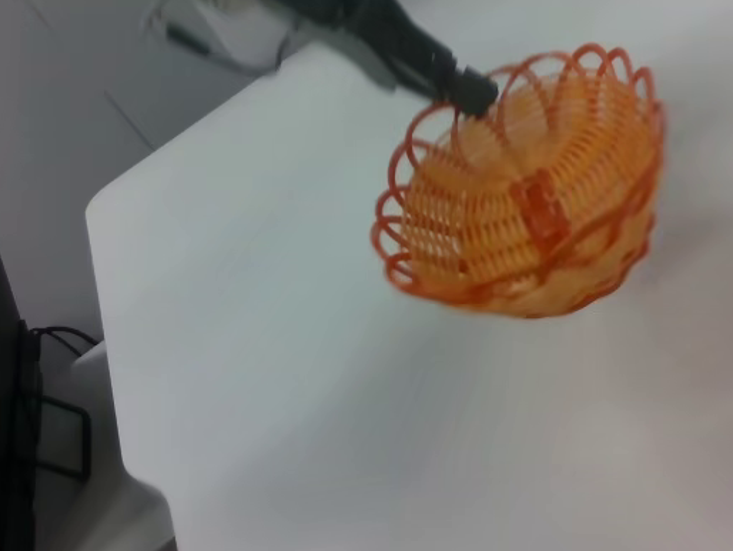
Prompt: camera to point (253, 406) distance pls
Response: 23.6in

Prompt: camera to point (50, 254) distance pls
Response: 47.8in

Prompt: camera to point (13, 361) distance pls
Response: 43.0in

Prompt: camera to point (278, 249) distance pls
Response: 27.7in

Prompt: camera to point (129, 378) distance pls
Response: 27.6in

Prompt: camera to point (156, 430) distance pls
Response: 25.2in

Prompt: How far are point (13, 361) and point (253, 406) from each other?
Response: 23.9in

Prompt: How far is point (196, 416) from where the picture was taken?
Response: 24.6in

